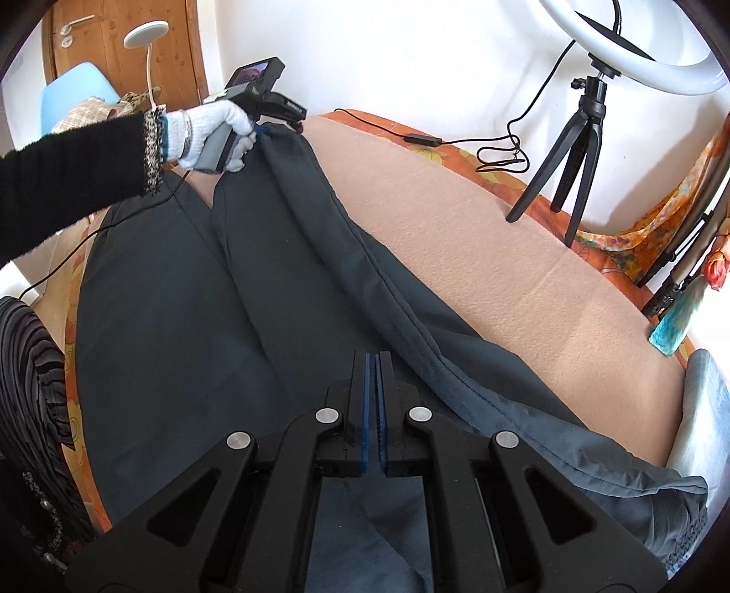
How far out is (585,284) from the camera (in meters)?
0.24

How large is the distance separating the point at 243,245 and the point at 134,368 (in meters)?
0.16

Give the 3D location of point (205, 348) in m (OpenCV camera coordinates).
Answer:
(-0.126, 0.047, 0.192)

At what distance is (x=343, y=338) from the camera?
0.640 feet

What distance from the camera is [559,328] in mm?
205

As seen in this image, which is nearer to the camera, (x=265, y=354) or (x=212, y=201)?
(x=265, y=354)

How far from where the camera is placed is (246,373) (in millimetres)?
181

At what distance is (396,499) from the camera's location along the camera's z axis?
0.412 feet

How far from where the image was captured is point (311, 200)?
27.1cm

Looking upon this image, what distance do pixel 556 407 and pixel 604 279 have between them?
197mm

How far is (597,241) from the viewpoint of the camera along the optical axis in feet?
0.87

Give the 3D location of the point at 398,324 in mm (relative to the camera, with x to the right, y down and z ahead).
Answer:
(22, 24, 187)

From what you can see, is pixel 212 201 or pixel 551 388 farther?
pixel 212 201

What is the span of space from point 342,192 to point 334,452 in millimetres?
298

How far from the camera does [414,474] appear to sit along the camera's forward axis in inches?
2.57

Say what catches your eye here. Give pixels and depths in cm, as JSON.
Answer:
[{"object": "whole pants", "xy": [192, 329], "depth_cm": 20.1}, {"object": "beige blanket", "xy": [493, 256], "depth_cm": 25.7}, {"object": "tripod", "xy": [574, 148], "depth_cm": 22.2}]

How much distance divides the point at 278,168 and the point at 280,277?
6.50 inches

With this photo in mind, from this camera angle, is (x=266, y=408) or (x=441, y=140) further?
(x=441, y=140)
